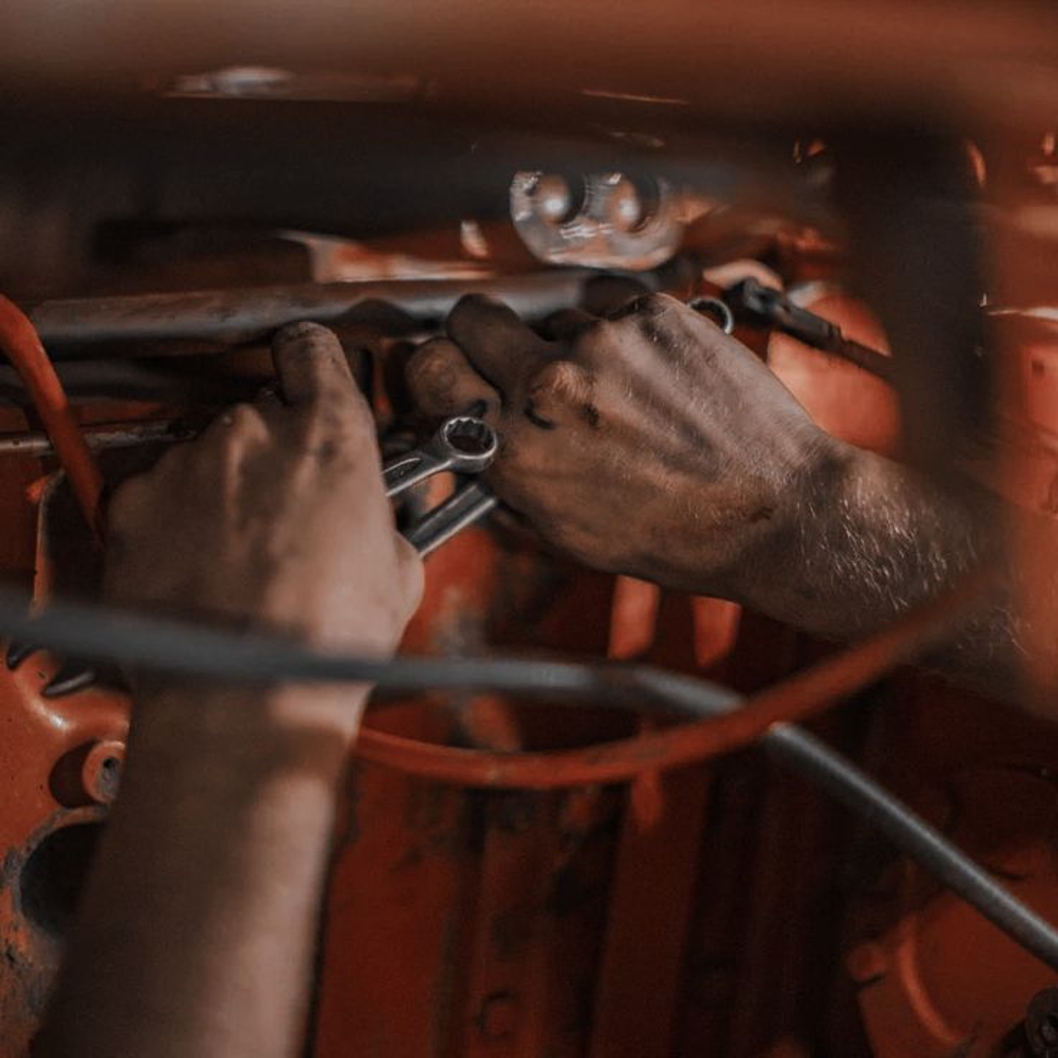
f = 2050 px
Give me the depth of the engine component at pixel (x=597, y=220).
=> 75.2 cm or so.
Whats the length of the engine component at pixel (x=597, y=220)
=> Looks like 6.3 cm.
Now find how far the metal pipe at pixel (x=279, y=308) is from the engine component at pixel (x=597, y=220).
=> Roughly 14.4 cm in a straight line.
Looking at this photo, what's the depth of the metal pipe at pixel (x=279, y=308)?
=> About 66.4 cm.
